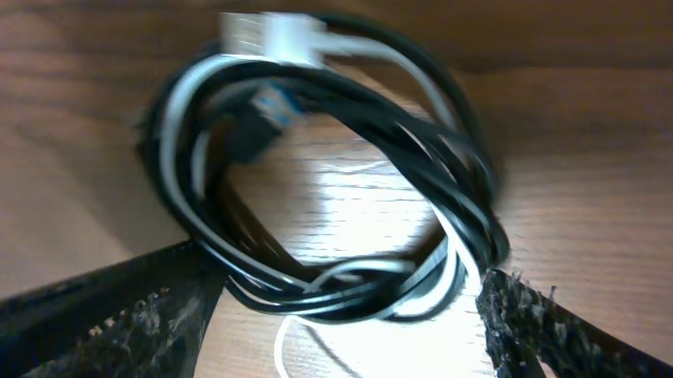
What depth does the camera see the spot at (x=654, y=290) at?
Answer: 4.8 in
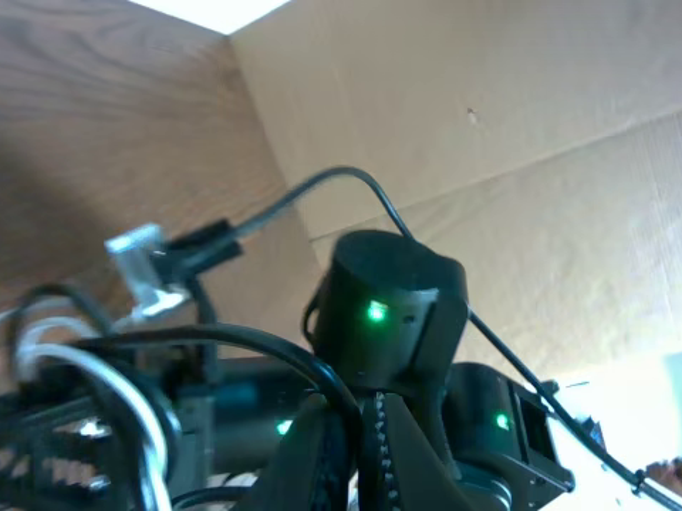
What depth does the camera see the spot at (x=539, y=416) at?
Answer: 10.7 in
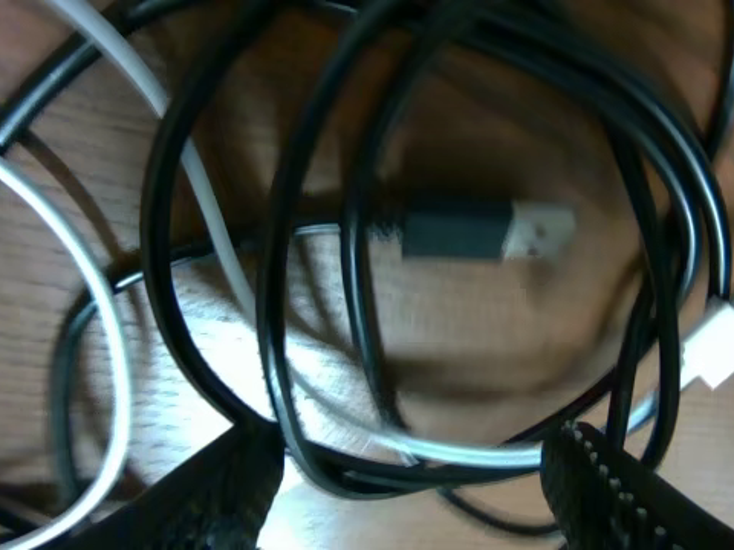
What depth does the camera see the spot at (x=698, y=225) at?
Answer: 4.2 in
